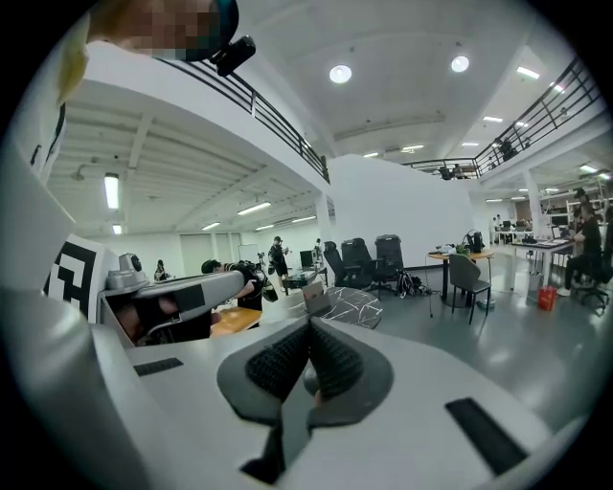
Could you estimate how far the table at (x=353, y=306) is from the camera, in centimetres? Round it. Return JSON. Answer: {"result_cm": 93}
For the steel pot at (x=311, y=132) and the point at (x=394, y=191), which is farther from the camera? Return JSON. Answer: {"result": null}
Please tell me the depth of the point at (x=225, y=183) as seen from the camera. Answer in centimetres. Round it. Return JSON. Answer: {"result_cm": 284}
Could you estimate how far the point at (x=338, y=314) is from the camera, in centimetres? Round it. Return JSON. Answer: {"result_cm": 86}
